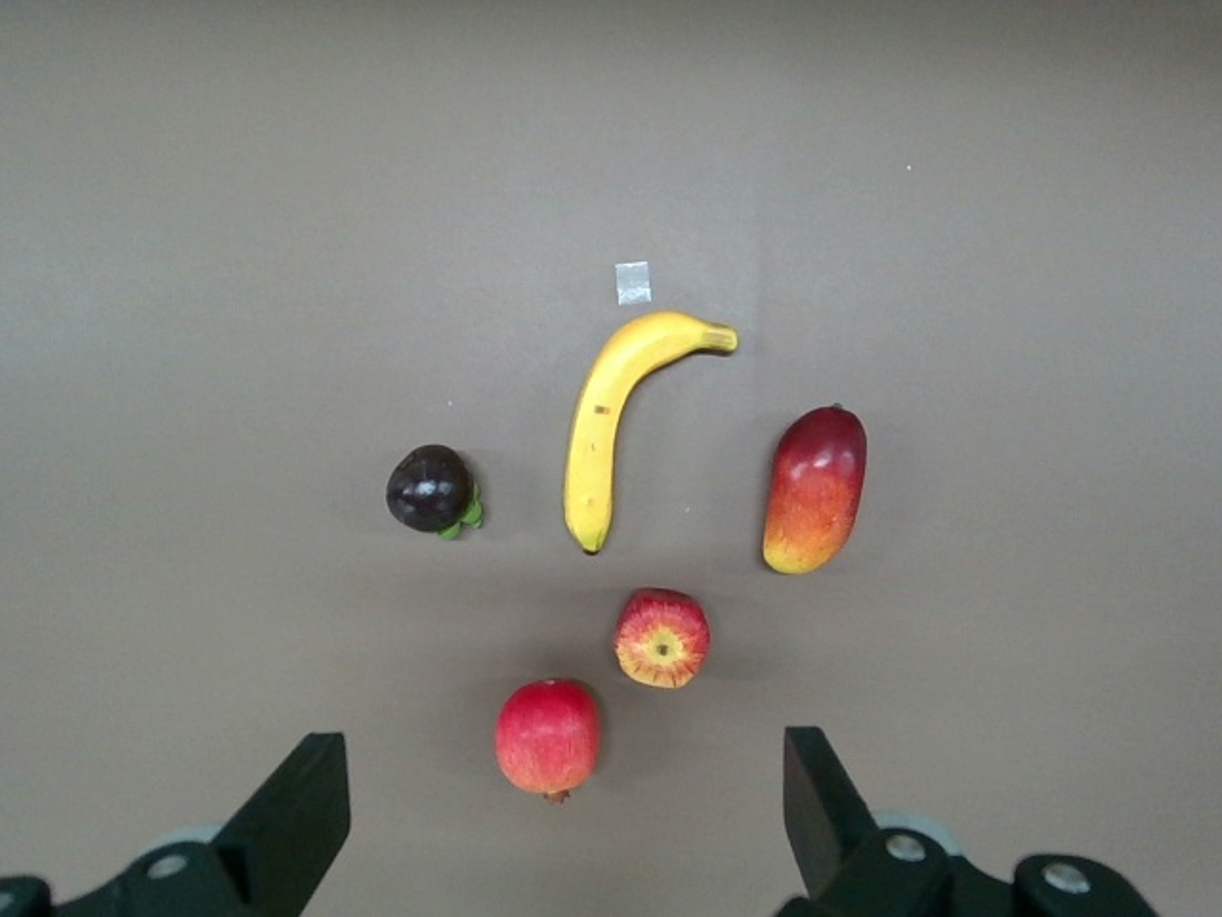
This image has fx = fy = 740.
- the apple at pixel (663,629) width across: 6.4 cm
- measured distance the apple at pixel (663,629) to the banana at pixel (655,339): 20.0 cm
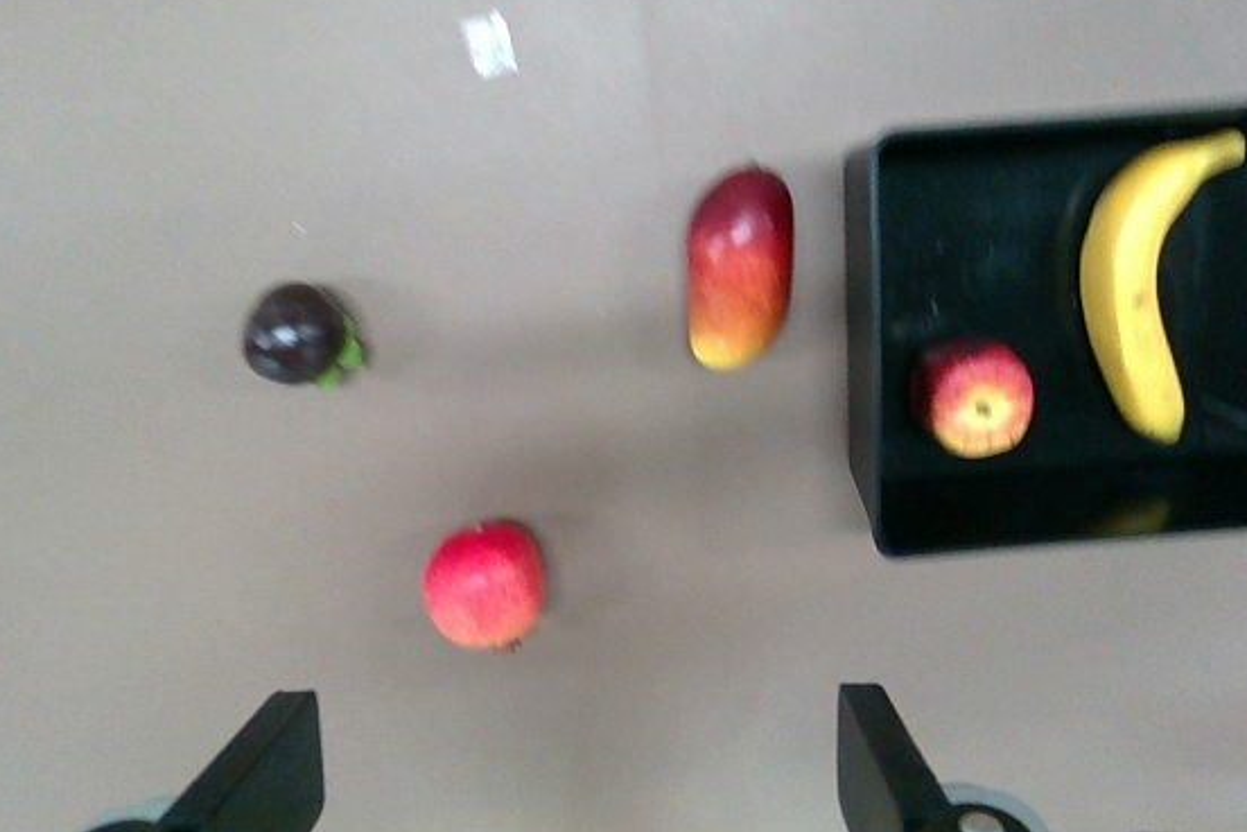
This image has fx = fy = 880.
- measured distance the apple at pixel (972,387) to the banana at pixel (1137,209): 14.6 cm
